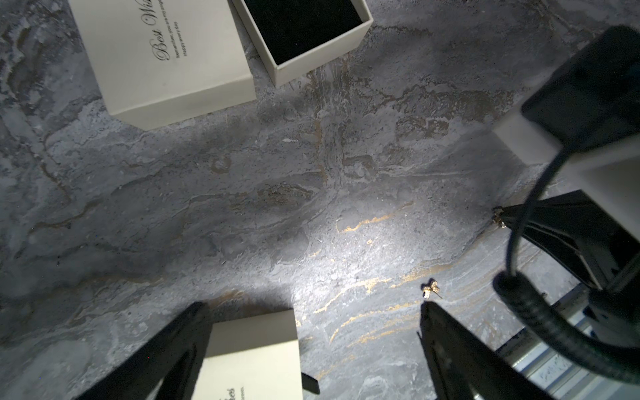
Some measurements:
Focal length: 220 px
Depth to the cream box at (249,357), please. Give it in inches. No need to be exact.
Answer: 5 in
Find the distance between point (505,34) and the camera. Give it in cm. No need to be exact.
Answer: 20 cm
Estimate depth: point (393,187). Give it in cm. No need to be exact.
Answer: 19 cm
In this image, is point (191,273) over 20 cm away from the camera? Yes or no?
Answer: No
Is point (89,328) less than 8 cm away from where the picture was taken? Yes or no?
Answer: No
